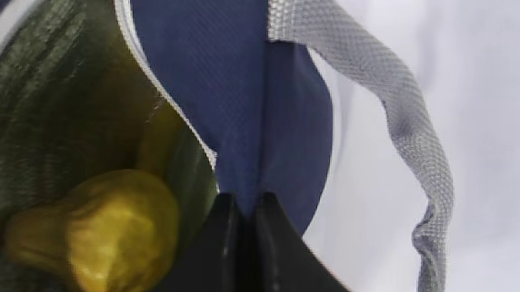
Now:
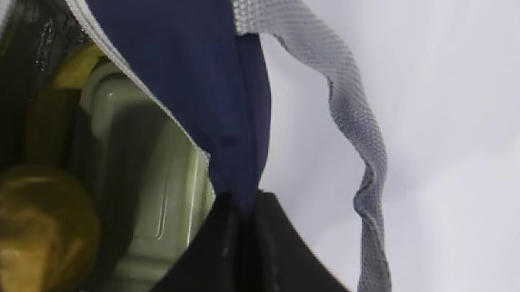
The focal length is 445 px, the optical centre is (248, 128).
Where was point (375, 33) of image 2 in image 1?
out of view
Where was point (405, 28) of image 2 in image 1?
out of view
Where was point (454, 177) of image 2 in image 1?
out of view
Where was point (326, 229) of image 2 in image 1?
out of view
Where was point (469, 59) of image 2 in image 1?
out of view
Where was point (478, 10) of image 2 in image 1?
out of view
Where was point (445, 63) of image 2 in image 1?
out of view
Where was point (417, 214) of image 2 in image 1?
out of view
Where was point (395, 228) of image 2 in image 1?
out of view
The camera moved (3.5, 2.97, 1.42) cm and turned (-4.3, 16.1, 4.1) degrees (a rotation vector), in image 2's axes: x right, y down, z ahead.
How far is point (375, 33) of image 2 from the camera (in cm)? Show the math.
Match in image 1: out of view, so can't triangulate
Estimated depth ≈ 35.7 cm
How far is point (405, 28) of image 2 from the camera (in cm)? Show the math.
Match in image 1: out of view, so can't triangulate
Estimated depth ≈ 35.9 cm
